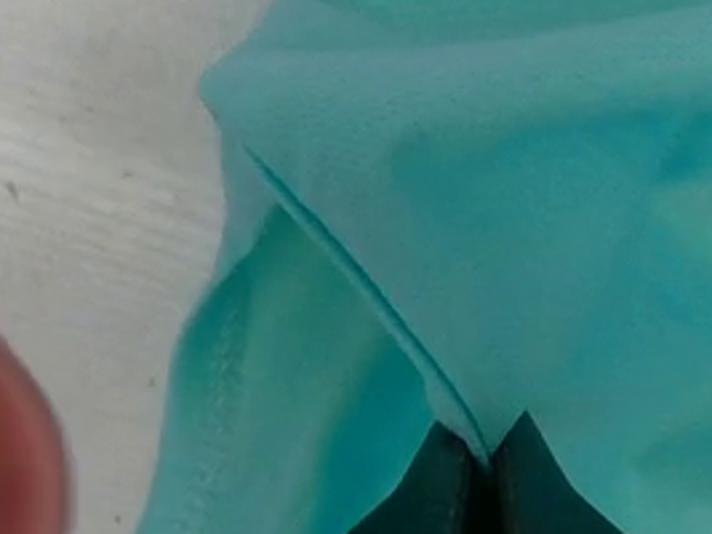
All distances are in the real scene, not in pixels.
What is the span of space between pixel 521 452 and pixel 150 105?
0.10m

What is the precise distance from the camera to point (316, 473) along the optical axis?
19.1 centimetres

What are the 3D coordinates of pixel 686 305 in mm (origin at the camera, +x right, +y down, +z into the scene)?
(57, 7, 177)

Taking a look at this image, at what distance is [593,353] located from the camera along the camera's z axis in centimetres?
17.9

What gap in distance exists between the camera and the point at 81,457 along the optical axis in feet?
0.69

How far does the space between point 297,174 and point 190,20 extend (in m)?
0.03

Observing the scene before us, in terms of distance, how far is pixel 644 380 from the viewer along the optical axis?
0.18 m

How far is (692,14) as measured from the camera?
0.540 feet

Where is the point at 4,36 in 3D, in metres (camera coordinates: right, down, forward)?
(-0.059, -0.039, 0.188)

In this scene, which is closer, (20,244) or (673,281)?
(673,281)

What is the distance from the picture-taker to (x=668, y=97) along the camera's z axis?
0.17m

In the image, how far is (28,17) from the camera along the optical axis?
18.7cm

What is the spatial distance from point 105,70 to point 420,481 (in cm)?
10.7

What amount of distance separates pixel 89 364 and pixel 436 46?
90mm

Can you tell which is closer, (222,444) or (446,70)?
(446,70)

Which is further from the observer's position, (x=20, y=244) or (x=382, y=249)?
(x=20, y=244)

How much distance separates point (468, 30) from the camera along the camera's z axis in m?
0.17

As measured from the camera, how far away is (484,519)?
10.9 cm

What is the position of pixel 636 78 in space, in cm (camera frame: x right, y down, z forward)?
(4.6, -3.1, 16.7)

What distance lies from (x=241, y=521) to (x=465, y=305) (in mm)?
62
